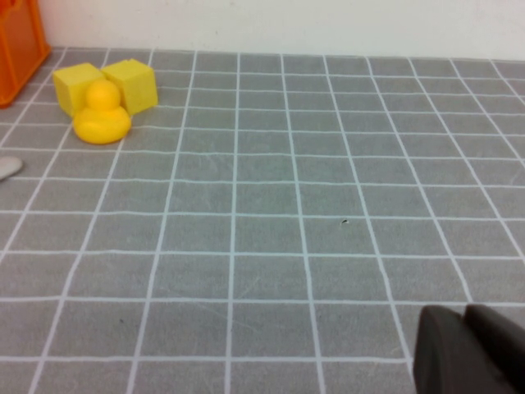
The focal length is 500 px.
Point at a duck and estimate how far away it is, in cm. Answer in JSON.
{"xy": [102, 123], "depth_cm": 40.9}
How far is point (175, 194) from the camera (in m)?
0.38
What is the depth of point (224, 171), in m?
0.40
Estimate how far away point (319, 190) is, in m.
0.39
